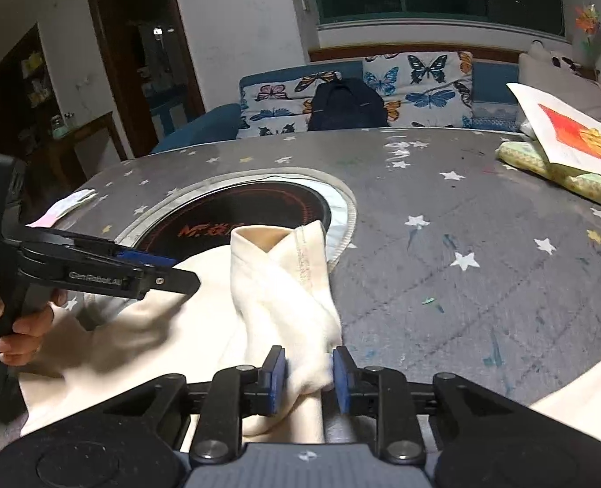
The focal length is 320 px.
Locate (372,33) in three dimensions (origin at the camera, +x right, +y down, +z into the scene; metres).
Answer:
(0.529, -1.600, 2.061)

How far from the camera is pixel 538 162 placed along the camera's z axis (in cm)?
32.6

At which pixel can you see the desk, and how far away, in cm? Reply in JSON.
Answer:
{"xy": [462, 278], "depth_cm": 22.4}

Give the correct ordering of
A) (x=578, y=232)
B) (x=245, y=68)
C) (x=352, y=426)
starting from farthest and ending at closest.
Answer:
(x=245, y=68) → (x=578, y=232) → (x=352, y=426)

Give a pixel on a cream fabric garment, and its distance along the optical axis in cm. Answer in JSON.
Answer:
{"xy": [140, 335], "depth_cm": 22.8}

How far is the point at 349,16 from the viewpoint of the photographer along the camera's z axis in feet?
7.122

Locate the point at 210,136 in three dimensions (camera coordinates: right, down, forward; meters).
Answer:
(-0.472, -0.571, 1.625)

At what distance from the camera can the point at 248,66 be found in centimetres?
197.2

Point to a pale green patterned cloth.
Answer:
(594, 190)

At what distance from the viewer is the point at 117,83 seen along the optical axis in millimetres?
2270

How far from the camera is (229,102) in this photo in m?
2.153

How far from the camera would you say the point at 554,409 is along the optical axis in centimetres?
11.0

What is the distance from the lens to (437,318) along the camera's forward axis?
19.9 centimetres

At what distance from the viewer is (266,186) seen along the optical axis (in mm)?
431

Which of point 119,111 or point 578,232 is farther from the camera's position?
point 119,111

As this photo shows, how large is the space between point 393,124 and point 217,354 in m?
1.653

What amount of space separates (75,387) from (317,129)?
1.508 meters

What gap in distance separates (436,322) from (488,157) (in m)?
0.322

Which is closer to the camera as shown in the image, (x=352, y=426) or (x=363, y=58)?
(x=352, y=426)

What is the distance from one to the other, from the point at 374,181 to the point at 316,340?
26.8 centimetres
